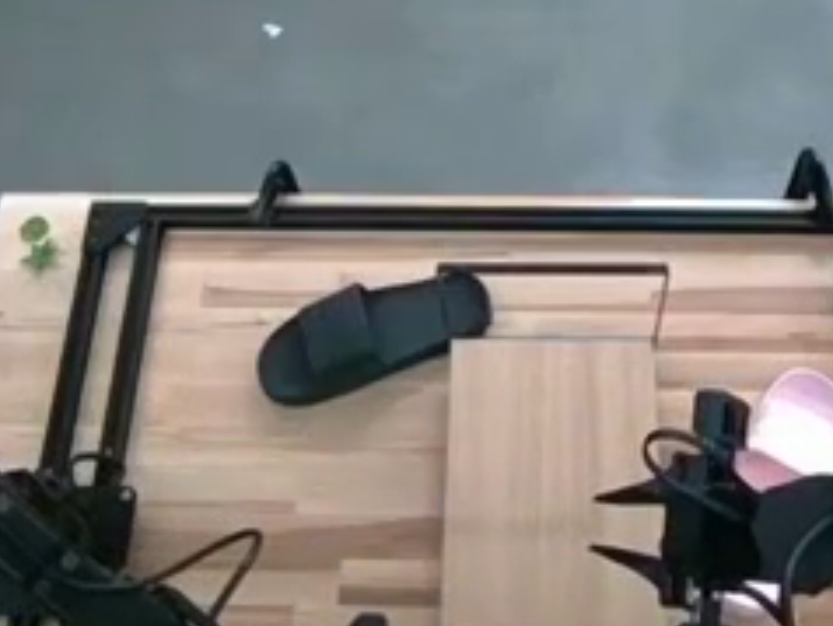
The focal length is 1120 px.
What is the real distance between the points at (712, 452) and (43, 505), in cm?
54.1
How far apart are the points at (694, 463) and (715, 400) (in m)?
0.043
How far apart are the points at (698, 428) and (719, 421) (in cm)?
1.4
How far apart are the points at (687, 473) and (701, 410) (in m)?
0.042
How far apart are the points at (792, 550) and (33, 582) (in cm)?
48.0
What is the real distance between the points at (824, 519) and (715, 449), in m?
0.146
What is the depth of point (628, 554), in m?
0.735
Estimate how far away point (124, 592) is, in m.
0.759
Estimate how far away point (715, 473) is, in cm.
72.3
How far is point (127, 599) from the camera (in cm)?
76.1
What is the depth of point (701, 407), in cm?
70.8
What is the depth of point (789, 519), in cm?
59.6
